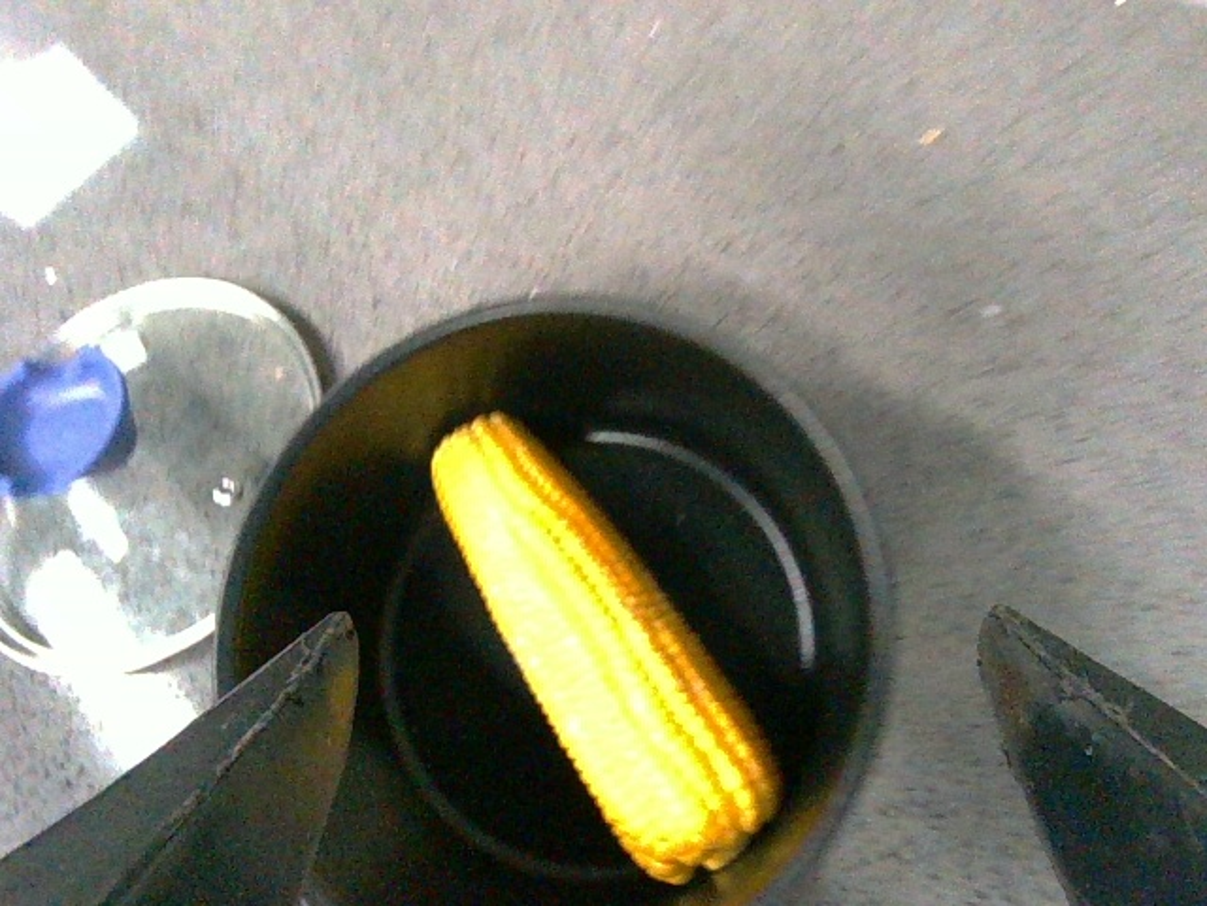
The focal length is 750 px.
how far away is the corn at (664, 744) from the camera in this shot 19.5 centimetres
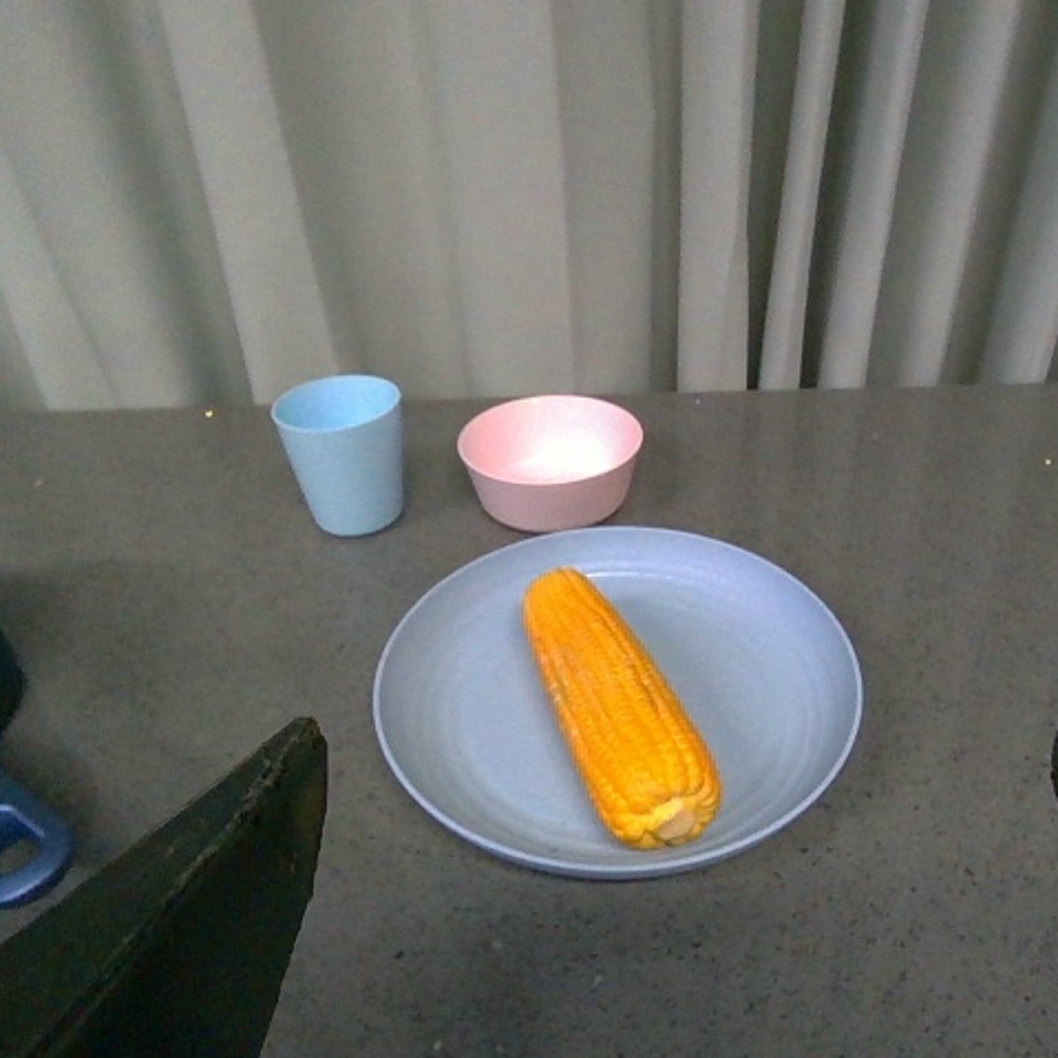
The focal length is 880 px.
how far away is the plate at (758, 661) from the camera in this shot 44.4 centimetres
